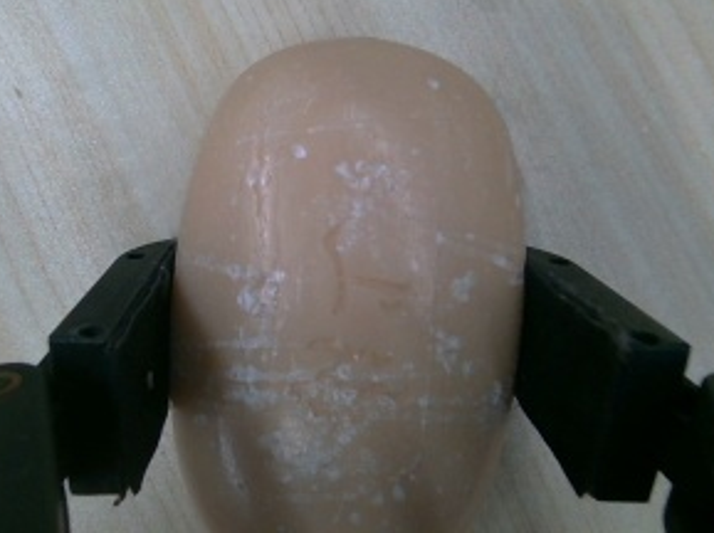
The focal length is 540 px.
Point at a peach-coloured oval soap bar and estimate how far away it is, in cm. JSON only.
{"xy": [349, 277], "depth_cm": 7.1}
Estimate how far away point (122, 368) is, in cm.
6.6
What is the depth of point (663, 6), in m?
0.10
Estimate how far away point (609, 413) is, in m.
0.07
